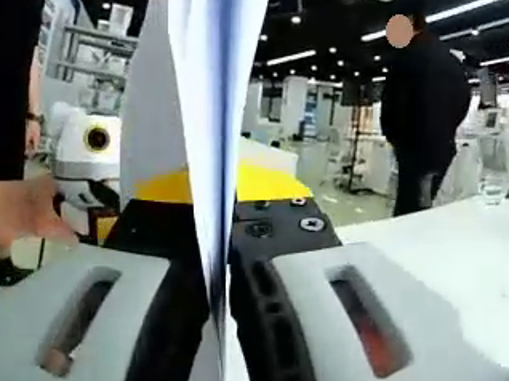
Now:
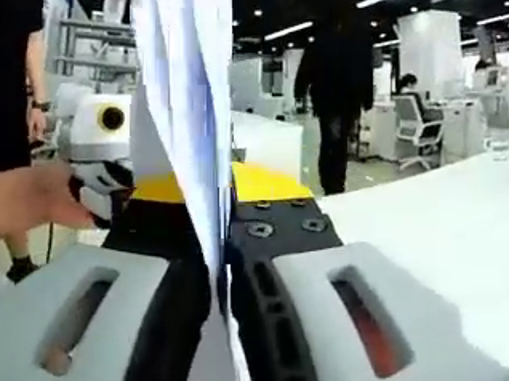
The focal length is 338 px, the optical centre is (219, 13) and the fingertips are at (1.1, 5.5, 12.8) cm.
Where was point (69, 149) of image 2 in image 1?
[55, 165]
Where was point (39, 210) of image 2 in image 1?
[25, 220]
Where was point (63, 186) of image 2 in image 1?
[48, 200]
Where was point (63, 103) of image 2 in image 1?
[53, 121]
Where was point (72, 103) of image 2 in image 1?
[61, 123]
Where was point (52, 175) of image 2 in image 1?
[38, 187]
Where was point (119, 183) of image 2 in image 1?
[99, 201]
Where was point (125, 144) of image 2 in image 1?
[112, 163]
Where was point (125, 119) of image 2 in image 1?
[112, 139]
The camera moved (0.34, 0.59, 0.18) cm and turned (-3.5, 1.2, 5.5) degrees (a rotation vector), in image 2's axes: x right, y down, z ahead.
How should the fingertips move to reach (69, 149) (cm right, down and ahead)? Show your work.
Match in image 1: (55, 165)
Lens distortion: too large to triangulate
Depth ≈ 25.5 cm
Right of the camera ≈ -13.0 cm
Down from the camera ≈ 11.8 cm
Offset = (right, down, depth) − fingertips = (-13.0, 11.8, 25.5) − (1.1, 5.5, 12.8) = (-14.1, 6.3, 12.7) cm
Between the fingers? no
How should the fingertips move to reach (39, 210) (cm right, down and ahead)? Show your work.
Match in image 1: (25, 220)
Lens distortion: too large to triangulate
Depth ≈ 25.8 cm
Right of the camera ≈ -17.9 cm
Down from the camera ≈ 19.6 cm
Offset = (right, down, depth) − fingertips = (-17.9, 19.6, 25.8) − (1.1, 5.5, 12.8) = (-19.0, 14.1, 13.0) cm
Between the fingers? no
